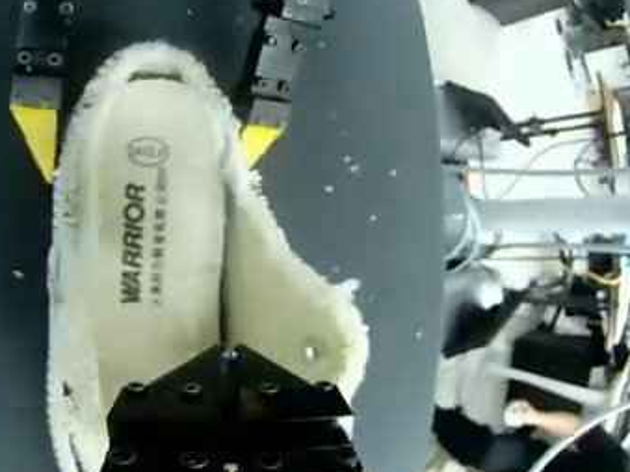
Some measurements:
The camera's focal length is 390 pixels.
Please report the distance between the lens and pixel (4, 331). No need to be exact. Seen from the camera, pixel (4, 331) lies at a depth of 13 cm.
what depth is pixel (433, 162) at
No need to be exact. Along the camera's viewing axis, pixel (433, 162) is 30 cm out.
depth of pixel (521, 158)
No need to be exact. Pixel (521, 158) sits 184 cm from the camera.
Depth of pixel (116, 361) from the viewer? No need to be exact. In this image, the depth of pixel (116, 361) is roughly 15 cm.
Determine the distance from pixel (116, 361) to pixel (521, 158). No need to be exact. Pixel (116, 361) and pixel (521, 158) are 212 cm apart.
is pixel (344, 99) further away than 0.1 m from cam yes
